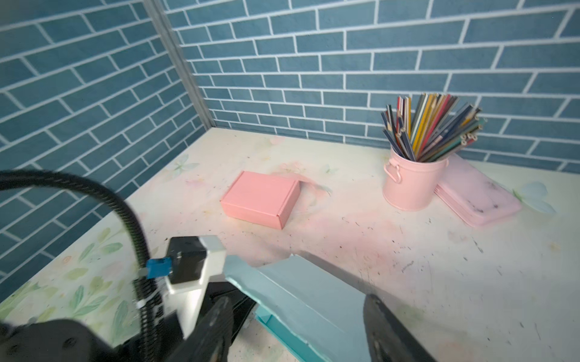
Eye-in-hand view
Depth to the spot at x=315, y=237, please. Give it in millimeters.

Close to 407 mm.

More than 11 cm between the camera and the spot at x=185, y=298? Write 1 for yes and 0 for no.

1

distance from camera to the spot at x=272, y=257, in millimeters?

About 392 mm.

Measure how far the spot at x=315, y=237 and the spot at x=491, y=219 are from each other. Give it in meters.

About 0.302 m, straight-line.

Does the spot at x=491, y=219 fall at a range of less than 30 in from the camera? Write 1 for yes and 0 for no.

1

